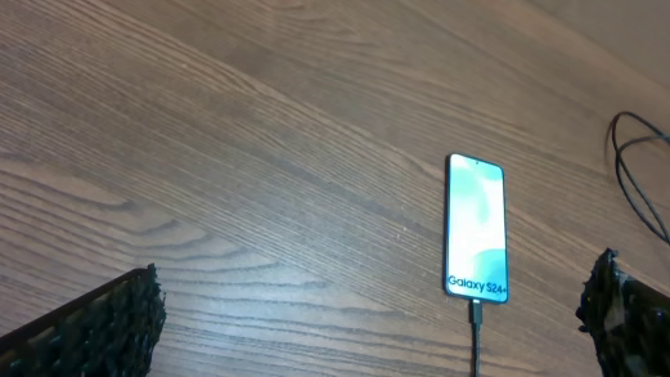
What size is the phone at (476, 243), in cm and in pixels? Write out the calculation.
Physical size ≈ 15.3 cm
Endpoints: (475, 297), (478, 159)
Size in the image = sqrt((478 - 475)^2 + (297 - 159)^2) = 138 px
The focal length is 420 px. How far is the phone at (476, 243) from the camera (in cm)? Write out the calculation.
Distance from the camera = focal length * physical size / size in the image = 420 * 15.3 / 138 = 46.6 cm
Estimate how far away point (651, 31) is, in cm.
66.9
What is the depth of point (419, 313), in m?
0.401
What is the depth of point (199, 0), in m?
0.439
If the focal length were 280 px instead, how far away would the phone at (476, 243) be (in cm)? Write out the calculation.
Distance from the camera = focal length * physical size / size in the image = 280 * 15.3 / 138 = 31.0 cm
